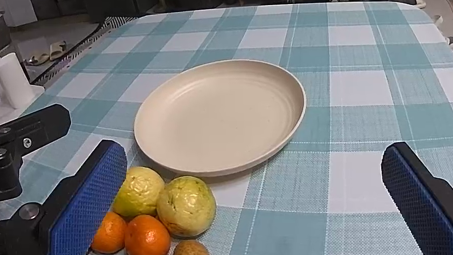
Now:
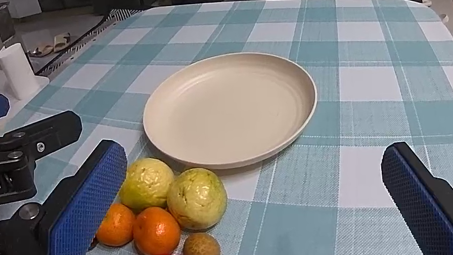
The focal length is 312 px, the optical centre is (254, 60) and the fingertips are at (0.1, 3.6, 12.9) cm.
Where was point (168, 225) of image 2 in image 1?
[158, 232]
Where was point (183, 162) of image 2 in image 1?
[174, 170]
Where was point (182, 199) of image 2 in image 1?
[171, 207]
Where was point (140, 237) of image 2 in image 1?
[131, 245]
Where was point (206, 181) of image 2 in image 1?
[195, 189]
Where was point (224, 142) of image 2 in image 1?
[215, 149]
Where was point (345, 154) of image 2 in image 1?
[335, 160]
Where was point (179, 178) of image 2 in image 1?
[168, 186]
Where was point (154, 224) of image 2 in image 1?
[144, 231]
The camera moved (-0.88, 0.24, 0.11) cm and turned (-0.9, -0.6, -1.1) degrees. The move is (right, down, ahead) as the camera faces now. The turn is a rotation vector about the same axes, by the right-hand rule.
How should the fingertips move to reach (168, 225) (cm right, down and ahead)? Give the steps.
Same point in image 1: (158, 232)
Lens distortion: too large to triangulate
Depth by eye ≈ 20.7 cm
Right of the camera ≈ -6.6 cm
Down from the camera ≈ 12.6 cm
Offset = (right, down, depth) - fingertips = (-6.6, 12.6, 20.7) - (0.1, 3.6, 12.9) = (-6.7, 9.0, 7.8) cm
Would closing now pinch that exact spot? no
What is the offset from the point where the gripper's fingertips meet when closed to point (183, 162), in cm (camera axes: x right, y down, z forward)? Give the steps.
Same point in image 1: (174, 170)
Lens distortion: too large to triangulate
Depth by eye ≈ 27.0 cm
Right of the camera ≈ -6.5 cm
Down from the camera ≈ 9.4 cm
Offset = (right, down, depth) - fingertips = (-6.5, 9.4, 27.0) - (0.1, 3.6, 12.9) = (-6.6, 5.8, 14.1) cm
Would closing now pinch that exact spot? no
